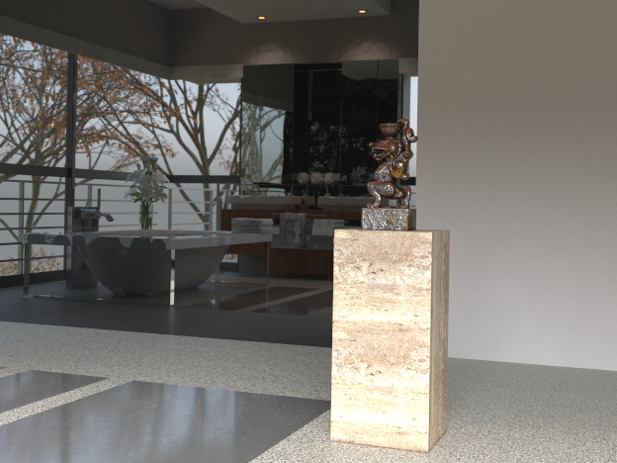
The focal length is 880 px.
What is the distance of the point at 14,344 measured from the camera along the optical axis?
15.3ft

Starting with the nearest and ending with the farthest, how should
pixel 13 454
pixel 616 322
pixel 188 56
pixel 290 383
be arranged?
pixel 13 454, pixel 290 383, pixel 616 322, pixel 188 56

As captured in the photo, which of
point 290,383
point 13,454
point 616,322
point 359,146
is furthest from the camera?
point 359,146

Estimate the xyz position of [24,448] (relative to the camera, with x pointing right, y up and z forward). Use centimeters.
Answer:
(-89, -68, 275)

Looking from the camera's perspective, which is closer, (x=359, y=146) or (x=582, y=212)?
(x=582, y=212)

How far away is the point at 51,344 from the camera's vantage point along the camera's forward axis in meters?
4.70

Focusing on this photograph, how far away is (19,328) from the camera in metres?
5.24

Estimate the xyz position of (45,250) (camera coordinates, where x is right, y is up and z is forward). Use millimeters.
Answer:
(-1627, -119, 5420)

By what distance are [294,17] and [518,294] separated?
192 centimetres

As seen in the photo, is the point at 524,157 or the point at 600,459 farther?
the point at 524,157

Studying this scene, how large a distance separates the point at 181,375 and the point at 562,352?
6.14 ft

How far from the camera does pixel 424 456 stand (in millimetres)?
2763

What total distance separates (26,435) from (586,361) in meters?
2.70

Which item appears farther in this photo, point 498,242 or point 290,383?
point 498,242

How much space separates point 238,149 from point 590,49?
1.95m

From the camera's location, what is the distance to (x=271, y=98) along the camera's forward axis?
192 inches

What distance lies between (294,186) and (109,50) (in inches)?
57.2

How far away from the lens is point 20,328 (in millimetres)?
5241

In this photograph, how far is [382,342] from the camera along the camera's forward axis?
9.33ft

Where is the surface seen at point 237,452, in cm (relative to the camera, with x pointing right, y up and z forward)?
(-22, -69, 276)

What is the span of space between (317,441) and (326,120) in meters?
2.27

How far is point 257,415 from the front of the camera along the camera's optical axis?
3248 millimetres

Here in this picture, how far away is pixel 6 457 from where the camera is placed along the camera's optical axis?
8.70ft
